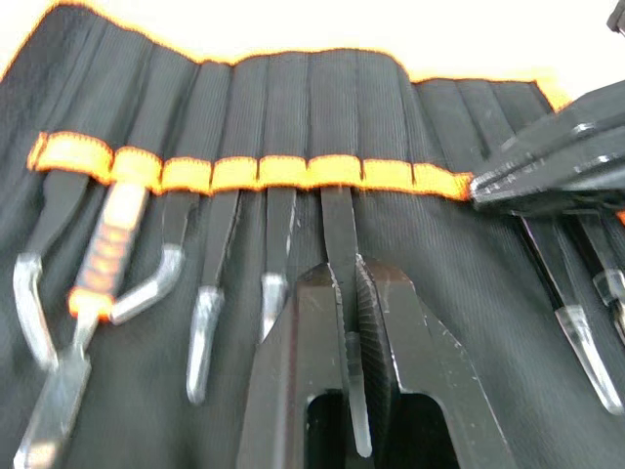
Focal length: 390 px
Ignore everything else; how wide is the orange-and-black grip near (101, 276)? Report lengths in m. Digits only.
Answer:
0.011
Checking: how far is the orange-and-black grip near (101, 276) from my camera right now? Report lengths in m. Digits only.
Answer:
0.097
